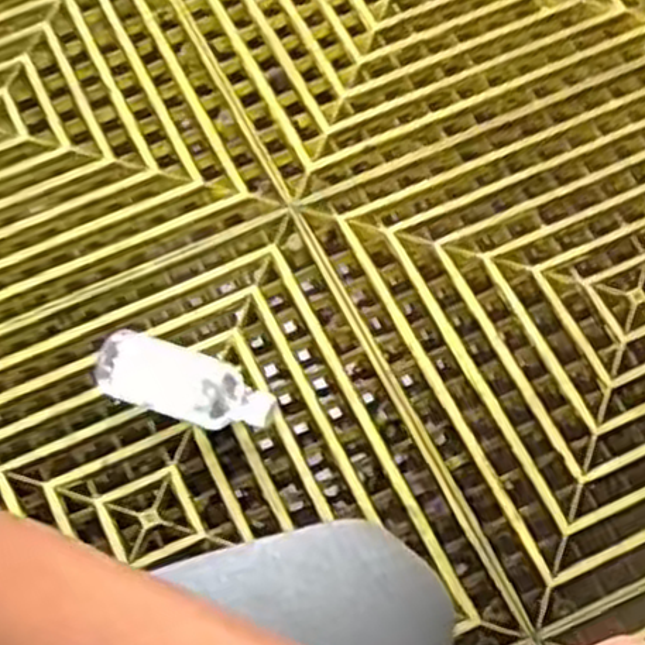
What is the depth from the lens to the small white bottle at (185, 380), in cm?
95.9
